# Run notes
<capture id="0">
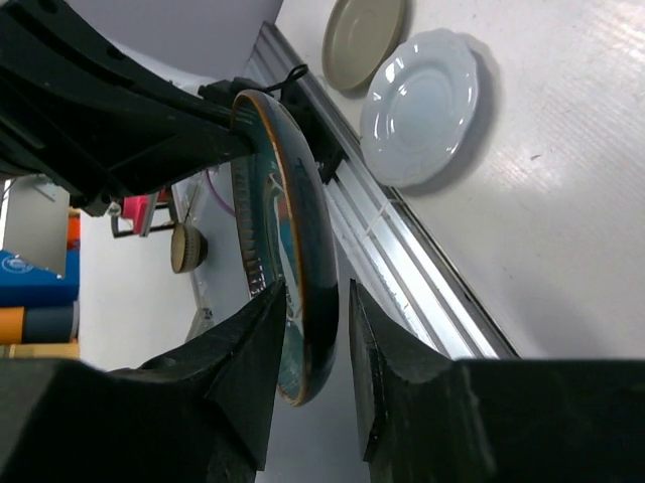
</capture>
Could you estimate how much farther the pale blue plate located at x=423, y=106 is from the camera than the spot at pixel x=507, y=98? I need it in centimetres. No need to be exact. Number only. 7
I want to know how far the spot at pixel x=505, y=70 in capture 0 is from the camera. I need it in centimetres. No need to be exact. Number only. 32
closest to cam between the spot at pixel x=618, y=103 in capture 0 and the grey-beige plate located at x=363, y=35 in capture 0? spot at pixel x=618, y=103 in capture 0
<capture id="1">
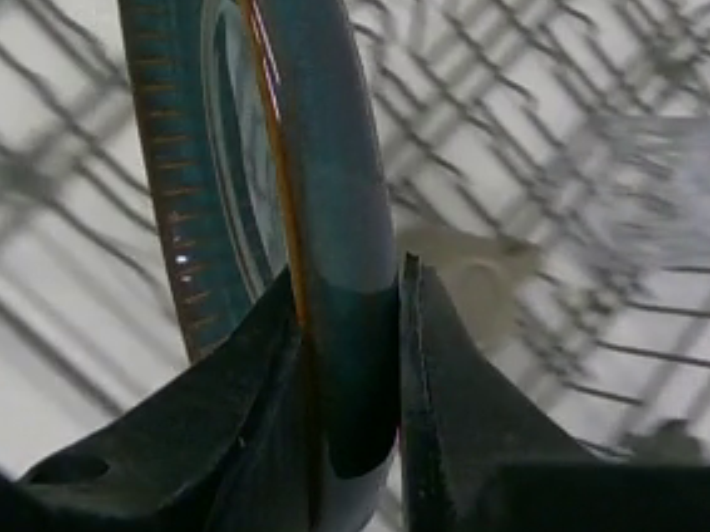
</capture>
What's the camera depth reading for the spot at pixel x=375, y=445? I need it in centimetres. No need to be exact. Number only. 13
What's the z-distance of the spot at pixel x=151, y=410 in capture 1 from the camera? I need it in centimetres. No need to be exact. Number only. 9
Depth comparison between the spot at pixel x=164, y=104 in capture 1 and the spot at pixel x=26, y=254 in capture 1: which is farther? spot at pixel x=26, y=254 in capture 1
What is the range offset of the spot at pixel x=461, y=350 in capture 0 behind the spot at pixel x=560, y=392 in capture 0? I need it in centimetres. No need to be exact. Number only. 30
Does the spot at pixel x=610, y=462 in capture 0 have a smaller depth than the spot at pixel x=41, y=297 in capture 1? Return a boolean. true
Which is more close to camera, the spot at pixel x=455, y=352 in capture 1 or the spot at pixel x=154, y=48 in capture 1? spot at pixel x=455, y=352 in capture 1
